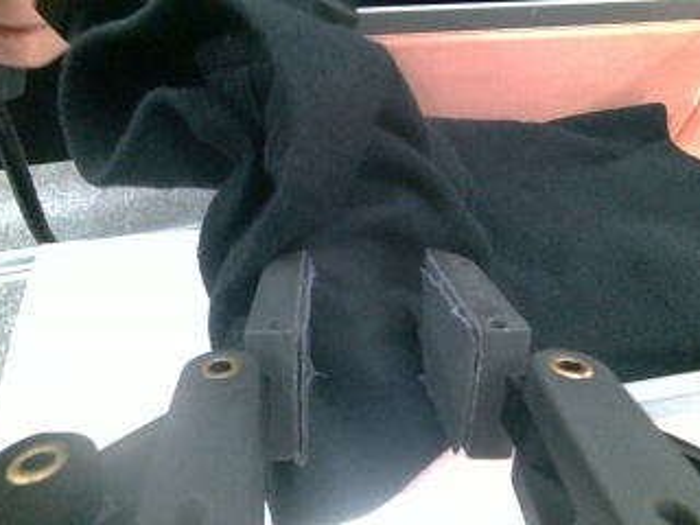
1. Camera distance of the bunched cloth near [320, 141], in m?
The camera is 0.111 m from the bunched cloth near [320, 141].
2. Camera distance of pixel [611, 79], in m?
Depth: 0.275 m.
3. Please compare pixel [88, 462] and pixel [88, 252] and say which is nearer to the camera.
Pixel [88, 462] is closer to the camera.
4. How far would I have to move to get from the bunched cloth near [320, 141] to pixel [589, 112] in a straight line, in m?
About 0.236 m.
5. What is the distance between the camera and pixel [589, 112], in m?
Estimated at 0.286 m.
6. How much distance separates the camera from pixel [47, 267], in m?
Roughly 0.212 m from the viewpoint.
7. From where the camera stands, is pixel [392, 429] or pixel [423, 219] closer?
pixel [392, 429]
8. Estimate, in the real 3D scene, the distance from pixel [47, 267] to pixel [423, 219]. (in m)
roughly 0.180 m
